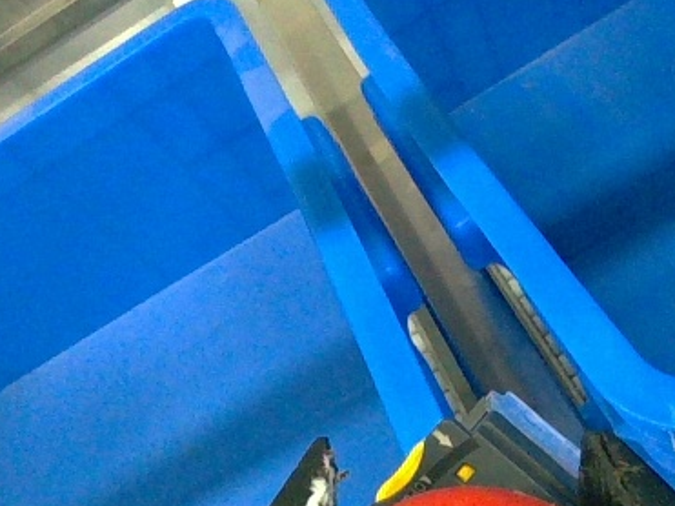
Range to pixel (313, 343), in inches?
17.4 inches
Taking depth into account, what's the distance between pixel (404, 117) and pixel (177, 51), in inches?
6.7 inches
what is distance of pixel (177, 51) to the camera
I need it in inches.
15.7 inches
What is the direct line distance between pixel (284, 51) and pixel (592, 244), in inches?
13.6 inches
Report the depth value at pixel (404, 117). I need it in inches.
11.0 inches
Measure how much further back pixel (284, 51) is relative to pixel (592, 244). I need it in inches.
9.5 inches
